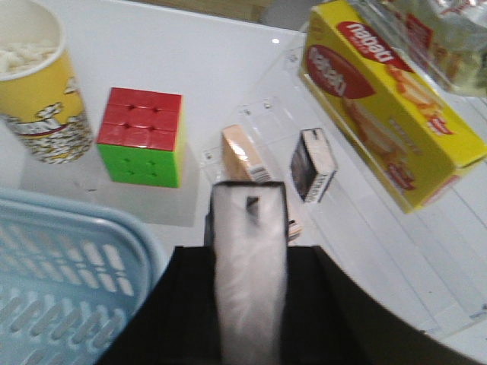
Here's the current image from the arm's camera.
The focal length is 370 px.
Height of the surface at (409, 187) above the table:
17.5 cm
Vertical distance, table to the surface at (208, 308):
35.7 cm
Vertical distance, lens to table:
44.8 cm
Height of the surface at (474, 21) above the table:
29.7 cm
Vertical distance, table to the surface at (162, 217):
0.0 cm
